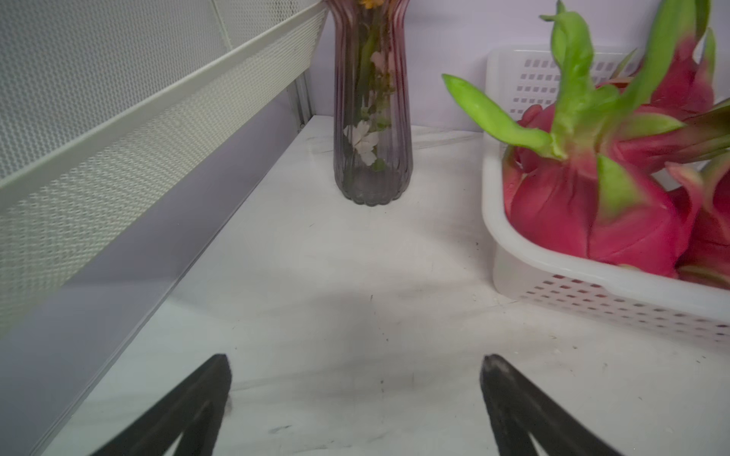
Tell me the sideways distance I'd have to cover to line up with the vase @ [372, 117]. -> Estimate: 1.3 cm to the right.
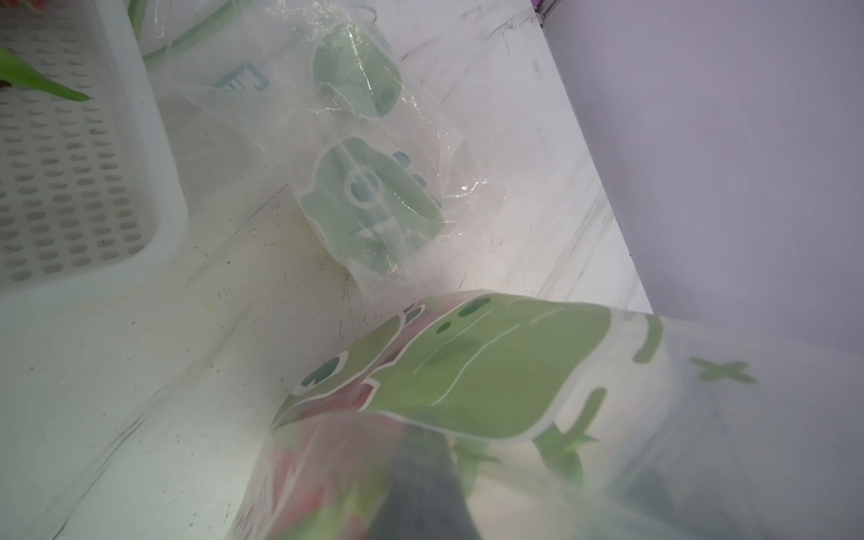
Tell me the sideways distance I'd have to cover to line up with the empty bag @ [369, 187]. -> Estimate: 6.2 cm to the left.
